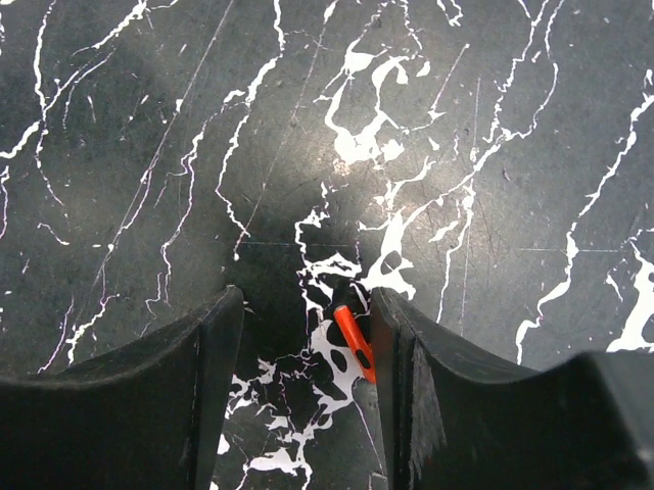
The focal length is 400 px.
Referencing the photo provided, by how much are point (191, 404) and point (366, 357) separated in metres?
0.081

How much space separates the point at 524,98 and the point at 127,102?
145mm

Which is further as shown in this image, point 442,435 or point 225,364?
point 225,364

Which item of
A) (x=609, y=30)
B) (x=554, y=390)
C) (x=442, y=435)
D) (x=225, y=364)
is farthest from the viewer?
(x=609, y=30)

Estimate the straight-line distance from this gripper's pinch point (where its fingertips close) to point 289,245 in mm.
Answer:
19

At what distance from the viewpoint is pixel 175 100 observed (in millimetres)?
145

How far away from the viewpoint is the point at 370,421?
15.9 cm

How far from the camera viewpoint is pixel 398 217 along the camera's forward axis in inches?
5.90

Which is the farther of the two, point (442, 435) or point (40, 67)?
point (40, 67)

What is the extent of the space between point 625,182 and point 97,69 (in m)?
0.199

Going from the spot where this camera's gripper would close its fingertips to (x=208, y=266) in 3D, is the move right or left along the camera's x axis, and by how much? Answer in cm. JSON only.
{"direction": "left", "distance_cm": 3.7}

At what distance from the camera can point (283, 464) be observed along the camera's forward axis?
162 mm

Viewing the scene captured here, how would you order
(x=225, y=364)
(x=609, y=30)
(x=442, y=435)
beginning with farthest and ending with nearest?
(x=609, y=30), (x=225, y=364), (x=442, y=435)

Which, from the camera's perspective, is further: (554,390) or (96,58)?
(96,58)

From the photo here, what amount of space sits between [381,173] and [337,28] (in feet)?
0.176

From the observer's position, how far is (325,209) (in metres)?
0.150

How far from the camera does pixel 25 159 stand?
14.8 cm

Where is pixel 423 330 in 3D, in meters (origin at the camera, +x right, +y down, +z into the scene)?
(0.023, 0.020, 0.098)

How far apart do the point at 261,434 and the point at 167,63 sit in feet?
0.477

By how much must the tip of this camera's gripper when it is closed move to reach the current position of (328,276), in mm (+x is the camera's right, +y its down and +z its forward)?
(8, -6, 3)

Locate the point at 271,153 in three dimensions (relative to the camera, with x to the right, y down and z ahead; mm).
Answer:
(-21, -35, 147)

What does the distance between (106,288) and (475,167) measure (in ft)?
0.481

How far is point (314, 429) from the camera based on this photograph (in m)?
0.160

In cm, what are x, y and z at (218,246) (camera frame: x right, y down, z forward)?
(-4.1, -0.1, 15.1)

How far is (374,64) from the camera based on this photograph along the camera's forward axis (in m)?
0.144

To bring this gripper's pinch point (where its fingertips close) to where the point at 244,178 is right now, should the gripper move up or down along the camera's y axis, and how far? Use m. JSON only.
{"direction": "up", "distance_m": 0.043}

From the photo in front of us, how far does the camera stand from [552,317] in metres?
0.154
